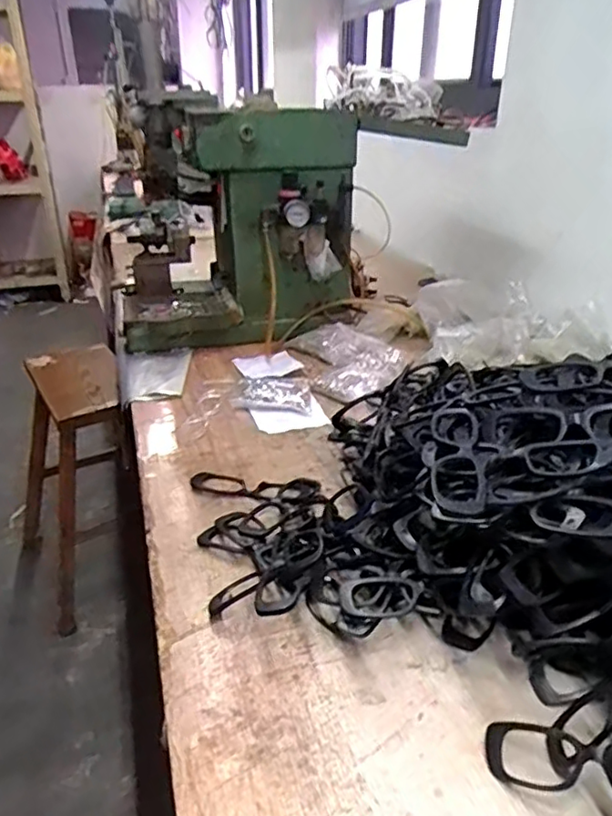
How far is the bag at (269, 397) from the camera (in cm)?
103.6
